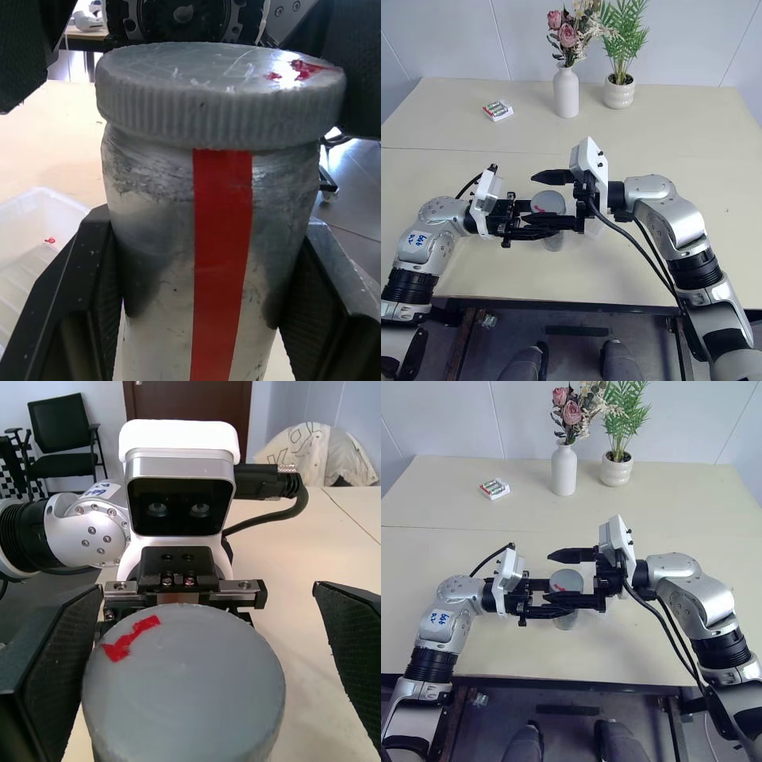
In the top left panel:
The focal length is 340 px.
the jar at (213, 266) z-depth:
63mm
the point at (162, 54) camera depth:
68mm
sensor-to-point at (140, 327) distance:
78mm
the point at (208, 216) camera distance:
59mm
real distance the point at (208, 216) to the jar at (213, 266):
11mm
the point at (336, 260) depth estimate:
68mm
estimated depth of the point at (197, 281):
65mm
